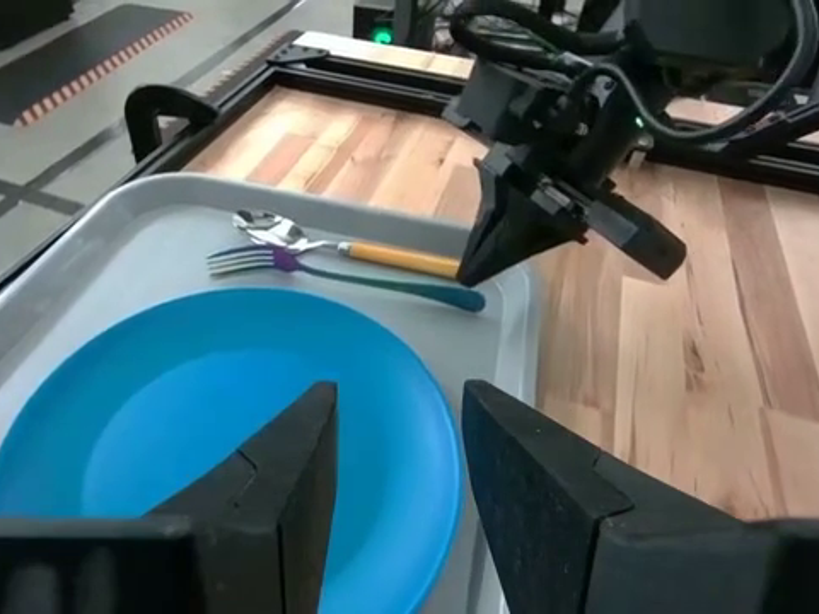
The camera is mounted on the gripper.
The lateral offset of the teal-handled fork from the gripper fingertips is 9.2 centimeters left.
Measured left/right from the fingertips, the plate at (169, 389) sits 13.0 centimeters left.
To be level with the teal-handled fork, the gripper must still advance 33.4 centimeters.
For the fingertips to be even with the plate, the arm must advance 21.5 centimeters.
